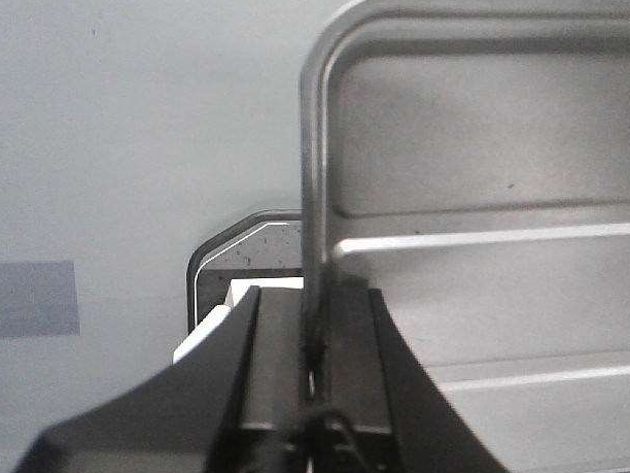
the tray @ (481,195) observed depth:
145 mm
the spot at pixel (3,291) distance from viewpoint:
1091 mm
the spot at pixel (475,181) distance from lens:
143 mm
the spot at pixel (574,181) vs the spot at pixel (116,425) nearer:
the spot at pixel (116,425)
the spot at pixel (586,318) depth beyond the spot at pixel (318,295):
51 mm
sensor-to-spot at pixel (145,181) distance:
894 mm
